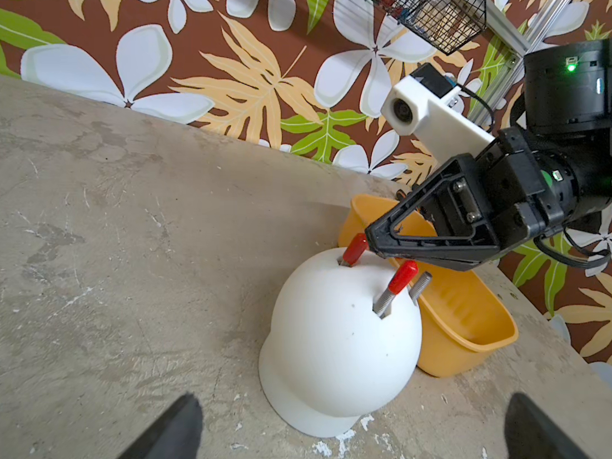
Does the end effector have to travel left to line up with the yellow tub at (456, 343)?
No.
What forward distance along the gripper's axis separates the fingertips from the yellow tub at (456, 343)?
Approx. 210 mm.
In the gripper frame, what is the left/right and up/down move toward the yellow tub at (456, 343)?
98 mm right; 194 mm down.
